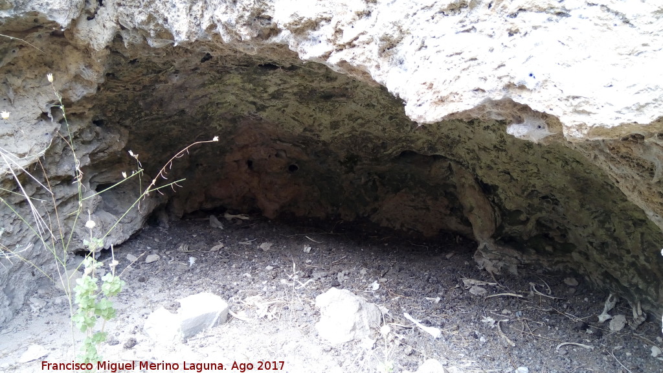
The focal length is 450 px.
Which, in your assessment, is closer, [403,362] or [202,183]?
[403,362]

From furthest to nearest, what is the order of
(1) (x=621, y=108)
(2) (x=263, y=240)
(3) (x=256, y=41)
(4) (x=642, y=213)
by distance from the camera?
1. (2) (x=263, y=240)
2. (4) (x=642, y=213)
3. (3) (x=256, y=41)
4. (1) (x=621, y=108)

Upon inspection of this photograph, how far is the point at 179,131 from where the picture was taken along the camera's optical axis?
8.13 feet

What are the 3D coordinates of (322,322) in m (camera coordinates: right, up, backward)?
(-0.04, -0.51, -1.69)

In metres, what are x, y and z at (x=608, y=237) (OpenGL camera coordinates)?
(1.22, -0.22, -1.99)

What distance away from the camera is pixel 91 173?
2158 mm

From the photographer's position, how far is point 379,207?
9.84ft

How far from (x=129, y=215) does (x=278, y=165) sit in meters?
0.96

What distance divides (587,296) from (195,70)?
2121 millimetres

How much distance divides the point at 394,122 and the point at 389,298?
91cm

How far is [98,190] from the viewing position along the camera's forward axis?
2.29 meters

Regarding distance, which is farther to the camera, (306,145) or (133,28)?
(306,145)

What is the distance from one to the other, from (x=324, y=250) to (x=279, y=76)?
0.99 m

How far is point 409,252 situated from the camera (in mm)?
2641

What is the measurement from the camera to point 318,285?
2096 mm

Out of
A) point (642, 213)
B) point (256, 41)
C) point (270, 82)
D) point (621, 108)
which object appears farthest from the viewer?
point (270, 82)

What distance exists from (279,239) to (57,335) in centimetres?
127

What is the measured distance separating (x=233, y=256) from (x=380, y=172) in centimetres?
106

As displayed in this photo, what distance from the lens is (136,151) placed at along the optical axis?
2426 mm

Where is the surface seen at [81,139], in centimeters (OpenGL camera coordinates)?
(-112, 21, -201)

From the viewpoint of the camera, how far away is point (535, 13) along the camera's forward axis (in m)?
1.01

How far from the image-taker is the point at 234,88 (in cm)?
226

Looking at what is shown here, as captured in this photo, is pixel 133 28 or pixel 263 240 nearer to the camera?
pixel 133 28
